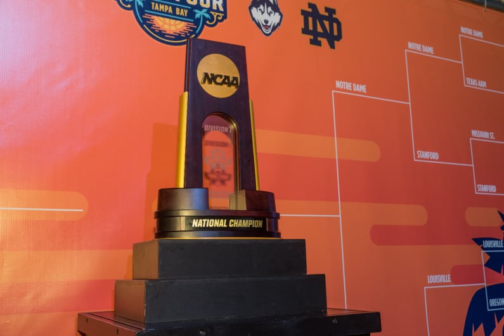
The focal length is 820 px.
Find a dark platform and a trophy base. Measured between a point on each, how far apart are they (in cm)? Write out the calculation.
Dark platform: pixel (218, 258), depth ≈ 245.2 cm
Trophy base: pixel (215, 222), depth ≈ 251.3 cm
Offset across the image ≈ 10.5 cm
Depth offset = 251.3 − 245.2 = 6.1 cm
Total distance = √(offset across the image² + depth offset²) = √(10.5² + 6.1²) = 12.1 cm
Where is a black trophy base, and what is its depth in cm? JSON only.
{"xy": [219, 297], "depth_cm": 241.2}
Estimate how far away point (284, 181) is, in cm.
331.3
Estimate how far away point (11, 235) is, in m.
2.772
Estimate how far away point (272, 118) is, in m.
3.348
